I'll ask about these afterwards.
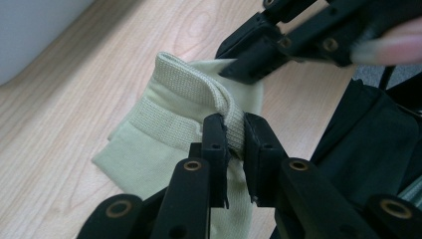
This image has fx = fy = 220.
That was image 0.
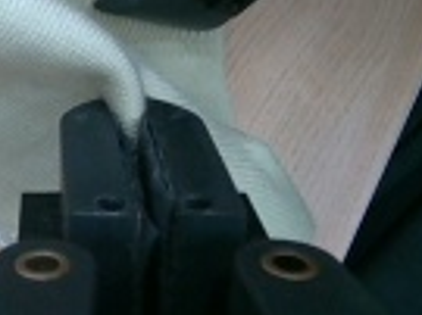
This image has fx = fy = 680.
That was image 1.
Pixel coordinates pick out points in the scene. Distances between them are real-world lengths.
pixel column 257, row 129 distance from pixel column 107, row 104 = 8 cm
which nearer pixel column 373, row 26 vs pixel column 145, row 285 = pixel column 145, row 285
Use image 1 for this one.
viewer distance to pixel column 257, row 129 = 16 cm
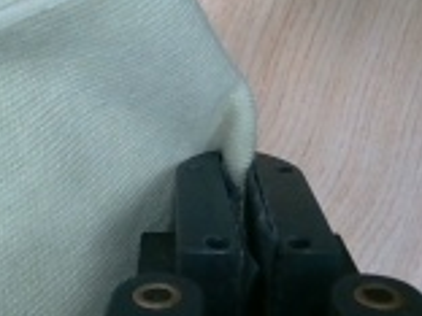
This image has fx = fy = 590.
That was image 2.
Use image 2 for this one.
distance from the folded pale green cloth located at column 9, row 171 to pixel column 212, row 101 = 3 cm
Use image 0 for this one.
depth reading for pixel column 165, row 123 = 11 cm
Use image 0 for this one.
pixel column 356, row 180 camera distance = 22 cm
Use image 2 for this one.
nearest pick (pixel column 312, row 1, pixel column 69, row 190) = pixel column 69, row 190
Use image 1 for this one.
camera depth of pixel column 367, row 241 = 25 cm
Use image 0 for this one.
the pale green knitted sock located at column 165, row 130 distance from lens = 11 cm
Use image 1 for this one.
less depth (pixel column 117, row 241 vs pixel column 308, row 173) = pixel column 117, row 241
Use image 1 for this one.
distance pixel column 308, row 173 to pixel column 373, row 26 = 4 cm
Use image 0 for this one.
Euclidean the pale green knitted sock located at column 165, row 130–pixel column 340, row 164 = 21 cm
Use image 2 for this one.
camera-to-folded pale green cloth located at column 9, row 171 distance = 7 cm
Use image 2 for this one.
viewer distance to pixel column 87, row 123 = 8 cm
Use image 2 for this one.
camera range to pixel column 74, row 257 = 8 cm
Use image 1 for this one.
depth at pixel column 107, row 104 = 9 cm
